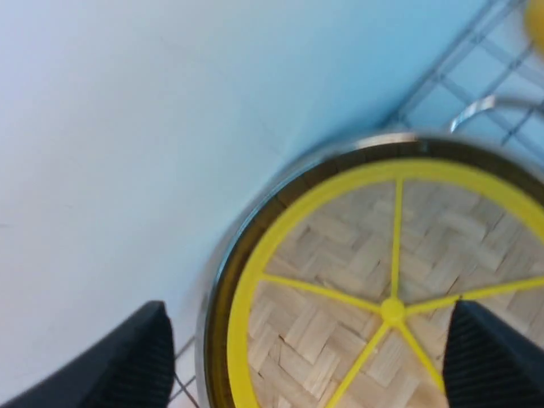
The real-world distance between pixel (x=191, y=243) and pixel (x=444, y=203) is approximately 16.0 cm.
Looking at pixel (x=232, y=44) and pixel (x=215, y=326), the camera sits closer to pixel (x=232, y=44).
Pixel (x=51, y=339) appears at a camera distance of 29.0 cm.
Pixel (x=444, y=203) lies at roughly 30.7 cm from the camera.
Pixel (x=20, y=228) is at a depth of 22.8 cm.
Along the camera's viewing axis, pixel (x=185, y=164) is 28.5 cm out.
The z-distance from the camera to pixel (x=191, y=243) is 33.2 cm.
